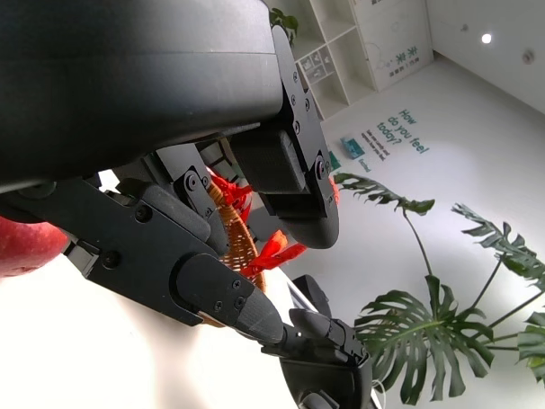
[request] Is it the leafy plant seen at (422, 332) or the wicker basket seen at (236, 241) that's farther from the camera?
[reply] The leafy plant.
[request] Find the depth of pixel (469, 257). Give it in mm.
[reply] 2494 millimeters.
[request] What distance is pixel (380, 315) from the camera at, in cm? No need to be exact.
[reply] 157 centimeters.
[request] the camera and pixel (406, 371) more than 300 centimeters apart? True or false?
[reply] False.
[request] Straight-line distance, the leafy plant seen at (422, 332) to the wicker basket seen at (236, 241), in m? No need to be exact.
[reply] 1.29 meters.
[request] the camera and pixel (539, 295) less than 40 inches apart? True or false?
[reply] False.
